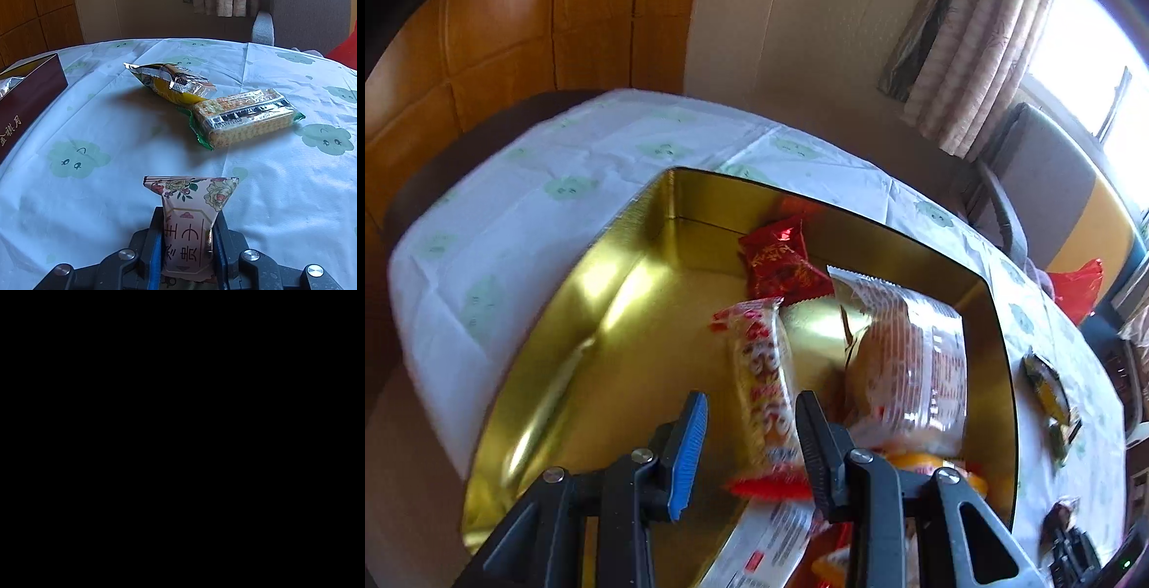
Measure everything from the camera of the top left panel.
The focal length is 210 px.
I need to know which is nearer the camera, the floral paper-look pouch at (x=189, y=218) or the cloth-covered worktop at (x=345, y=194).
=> the floral paper-look pouch
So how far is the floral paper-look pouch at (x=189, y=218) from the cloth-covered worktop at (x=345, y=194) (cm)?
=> 12.2 centimeters
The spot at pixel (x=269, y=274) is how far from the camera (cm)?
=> 6.2 centimeters
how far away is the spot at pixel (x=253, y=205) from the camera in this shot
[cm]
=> 12.5 centimeters
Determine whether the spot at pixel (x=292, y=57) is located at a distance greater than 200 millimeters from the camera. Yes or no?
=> yes
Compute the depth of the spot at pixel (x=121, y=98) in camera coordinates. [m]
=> 0.241 meters
